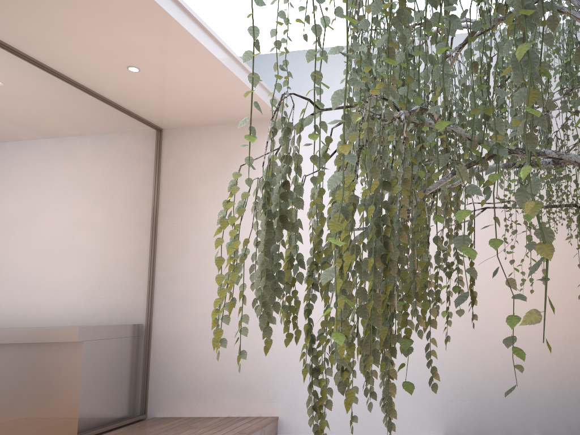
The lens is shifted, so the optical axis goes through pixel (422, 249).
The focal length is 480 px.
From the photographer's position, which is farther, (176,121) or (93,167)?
(176,121)

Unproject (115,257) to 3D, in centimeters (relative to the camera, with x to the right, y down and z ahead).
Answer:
(-236, 6, 363)

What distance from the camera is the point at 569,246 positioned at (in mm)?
3633

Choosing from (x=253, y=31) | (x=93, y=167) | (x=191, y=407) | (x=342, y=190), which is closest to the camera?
(x=342, y=190)

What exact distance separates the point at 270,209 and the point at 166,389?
12.2 feet

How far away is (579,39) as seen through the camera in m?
3.81

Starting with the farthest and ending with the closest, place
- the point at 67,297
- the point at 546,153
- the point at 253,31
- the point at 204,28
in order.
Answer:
1. the point at 67,297
2. the point at 204,28
3. the point at 546,153
4. the point at 253,31

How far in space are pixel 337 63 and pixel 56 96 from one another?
6.54 feet

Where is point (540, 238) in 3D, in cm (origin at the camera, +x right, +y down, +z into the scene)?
(18, -2, 73)

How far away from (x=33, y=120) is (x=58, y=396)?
1781mm

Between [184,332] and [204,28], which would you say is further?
[184,332]

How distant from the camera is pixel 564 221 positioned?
3.66m

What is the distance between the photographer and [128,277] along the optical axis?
377 cm

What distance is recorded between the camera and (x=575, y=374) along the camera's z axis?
3.52m

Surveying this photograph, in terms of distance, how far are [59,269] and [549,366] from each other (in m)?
3.47

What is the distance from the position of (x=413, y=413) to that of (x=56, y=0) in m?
3.37

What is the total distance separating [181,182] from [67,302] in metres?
1.35

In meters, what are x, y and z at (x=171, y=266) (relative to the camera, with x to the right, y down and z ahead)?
(-2.14, 0.14, 4.04)

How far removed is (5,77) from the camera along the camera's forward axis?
111 inches

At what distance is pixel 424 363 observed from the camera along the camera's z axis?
12.0 ft

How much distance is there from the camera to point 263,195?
0.89m

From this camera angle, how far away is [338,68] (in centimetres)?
405
